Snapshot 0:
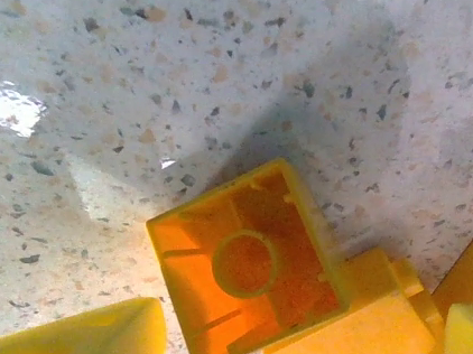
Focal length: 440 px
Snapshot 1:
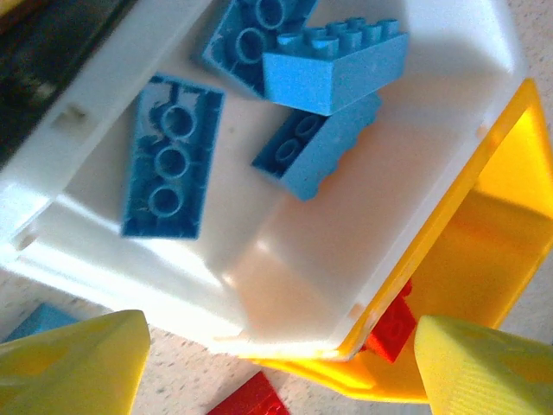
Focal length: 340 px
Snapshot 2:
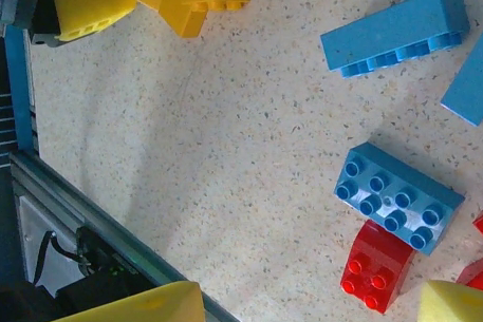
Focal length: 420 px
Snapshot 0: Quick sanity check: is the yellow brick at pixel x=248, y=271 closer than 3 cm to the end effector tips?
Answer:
yes
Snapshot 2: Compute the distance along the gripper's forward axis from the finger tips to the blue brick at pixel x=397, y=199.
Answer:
11.2 cm in the pointing direction.
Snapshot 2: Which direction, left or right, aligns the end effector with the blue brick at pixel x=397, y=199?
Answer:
Pretty sure it's right.
